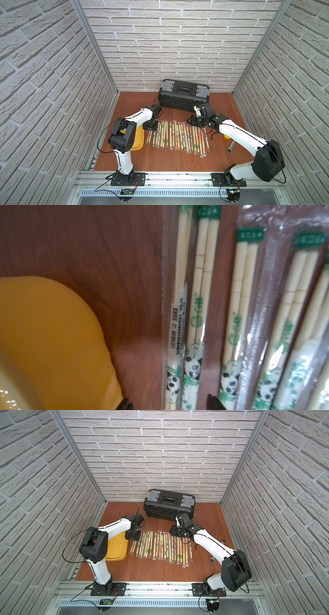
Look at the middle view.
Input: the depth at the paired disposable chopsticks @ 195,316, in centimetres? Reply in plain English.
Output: In this image, the depth of the paired disposable chopsticks @ 195,316 is roughly 9.9 cm.
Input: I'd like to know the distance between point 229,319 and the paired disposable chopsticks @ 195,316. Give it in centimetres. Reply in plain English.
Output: Measured in 3D, the distance from point 229,319 to the paired disposable chopsticks @ 195,316 is 2.1 cm.
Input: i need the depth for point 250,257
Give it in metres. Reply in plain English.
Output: In camera coordinates, point 250,257 has a depth of 0.080 m.
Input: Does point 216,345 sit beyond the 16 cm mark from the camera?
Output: no
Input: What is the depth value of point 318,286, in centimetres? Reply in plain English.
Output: Looking through the camera, point 318,286 is about 7.7 cm away.
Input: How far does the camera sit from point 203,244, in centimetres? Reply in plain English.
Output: Looking through the camera, point 203,244 is about 8.4 cm away.
